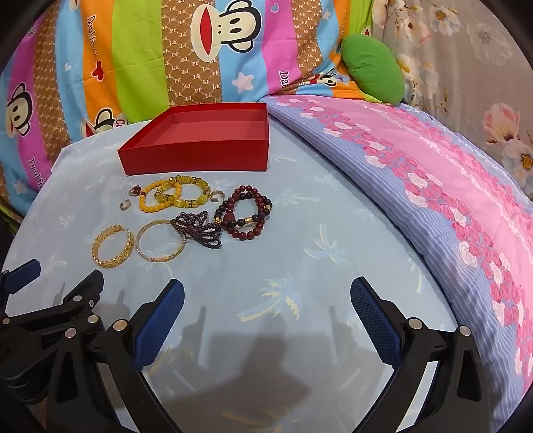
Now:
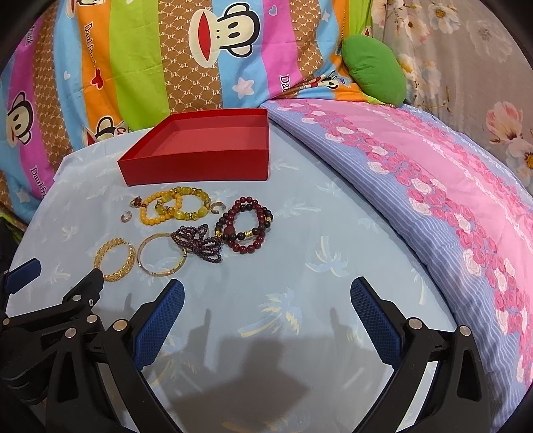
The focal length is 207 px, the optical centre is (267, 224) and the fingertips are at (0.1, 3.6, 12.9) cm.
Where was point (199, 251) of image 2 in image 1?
[199, 237]
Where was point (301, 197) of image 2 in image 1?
[300, 187]
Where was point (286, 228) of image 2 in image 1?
[285, 216]
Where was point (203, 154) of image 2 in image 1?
[204, 144]
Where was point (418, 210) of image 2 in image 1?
[414, 201]
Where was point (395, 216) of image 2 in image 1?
[392, 207]
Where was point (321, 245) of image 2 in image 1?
[320, 232]
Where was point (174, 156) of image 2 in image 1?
[174, 145]
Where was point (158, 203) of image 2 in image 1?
[157, 191]
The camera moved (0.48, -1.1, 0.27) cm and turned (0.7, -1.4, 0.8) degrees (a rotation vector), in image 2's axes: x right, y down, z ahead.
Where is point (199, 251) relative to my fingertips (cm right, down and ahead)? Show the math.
In image 1: (199, 237)
Lens distortion: small
Without the rotation = (199, 237) rotated by (-0.7, 1.4, -0.8) degrees = (205, 240)
Shift in y = 240 - 251 = -11 px
Pixels from centre = 240 - 224 = 16 px
Depth = (focal length * move down - pixels from centre * move ahead) / shift = (207 * (-1.1) - 16 * 0.27) / (-11) = (-227.7 - 4.32) / (-11) = -232.02 / (-11) = 21.1 cm
Right of the camera ~ -7.2 cm
Down from the camera ~ 2.9 cm
From the fingertips = (right, down, depth) - fingertips = (-7.2, 2.9, 21.1) - (0.1, 3.6, 12.9) = (-7.3, -0.7, 8.2) cm
Between the fingers? no
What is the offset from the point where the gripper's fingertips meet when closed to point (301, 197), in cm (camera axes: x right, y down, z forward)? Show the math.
In image 1: (300, 187)
Lens distortion: small
Without the rotation = (300, 187) rotated by (-0.7, 1.4, -0.8) degrees = (305, 189)
Shift in y = 189 - 197 = -8 px, too small to triangulate
Depth ~ 27.1 cm
Right of the camera ~ 4.6 cm
Down from the camera ~ -3.5 cm
From the fingertips = (right, down, depth) - fingertips = (4.6, -3.5, 27.1) - (0.1, 3.6, 12.9) = (4.5, -7.1, 14.2) cm
Between the fingers? no
